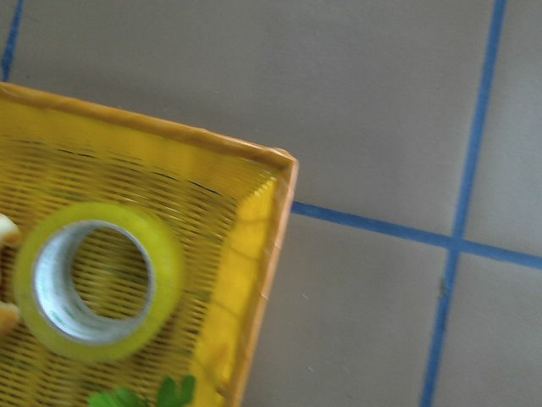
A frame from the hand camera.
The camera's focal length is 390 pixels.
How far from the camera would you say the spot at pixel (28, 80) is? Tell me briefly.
The spot at pixel (28, 80) has a depth from the camera of 33.2cm.
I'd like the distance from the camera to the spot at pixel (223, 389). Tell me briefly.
The depth of the spot at pixel (223, 389) is 25.9cm.
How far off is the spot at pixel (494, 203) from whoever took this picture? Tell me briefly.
From where the picture was taken, the spot at pixel (494, 203) is about 32.6cm away.
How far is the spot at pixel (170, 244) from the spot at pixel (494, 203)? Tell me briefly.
The distance of the spot at pixel (170, 244) from the spot at pixel (494, 203) is about 26.5cm.
